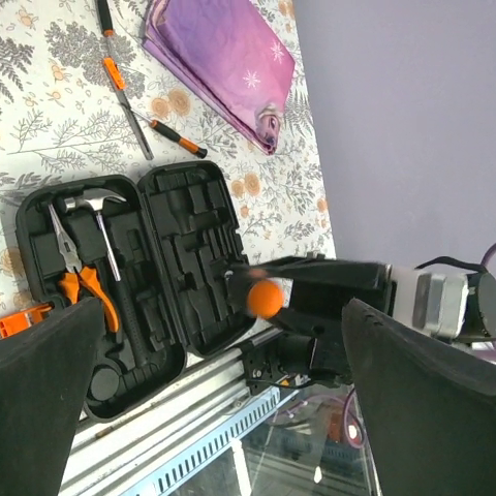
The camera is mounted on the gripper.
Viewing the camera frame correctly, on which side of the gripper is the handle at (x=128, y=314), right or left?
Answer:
left
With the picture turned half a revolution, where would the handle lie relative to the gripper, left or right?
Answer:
right
